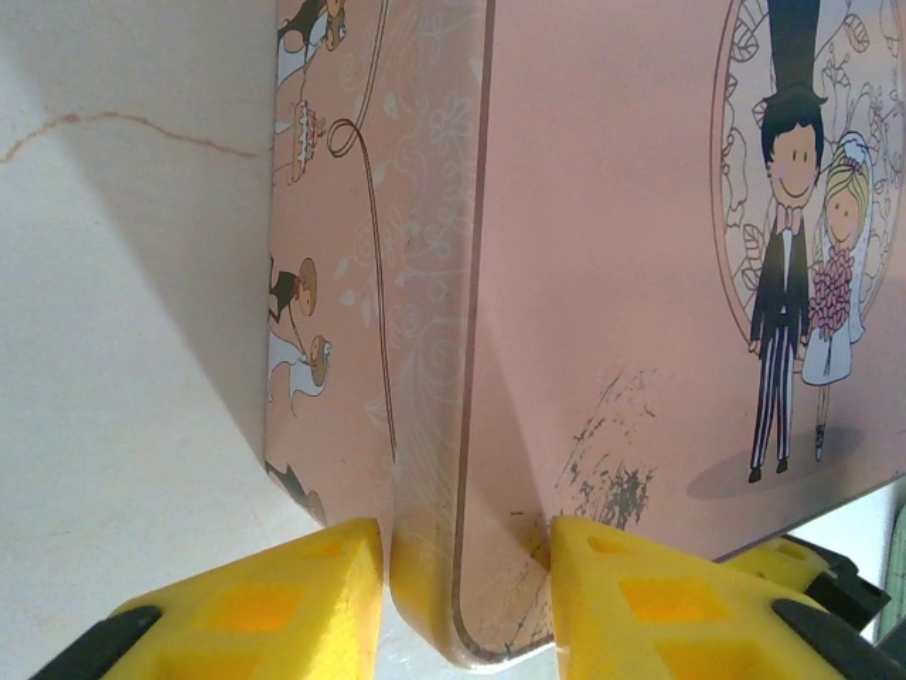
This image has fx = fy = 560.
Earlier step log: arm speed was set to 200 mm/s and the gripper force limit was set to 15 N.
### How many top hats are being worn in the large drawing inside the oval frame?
There is one top hat in that drawing.

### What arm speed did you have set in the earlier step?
200 mm/s

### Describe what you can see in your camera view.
Two yellow gripper fingers are at the corner of a scratched pink box decorated with cartoon wedding couples, which rests on a pale surface with a brownish line on it.

### Could you estimate how far the pink box at (x=637, y=284) is from the fingertips of the gripper in centimeters?
5.4 centimeters

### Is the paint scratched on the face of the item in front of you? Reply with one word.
Yes

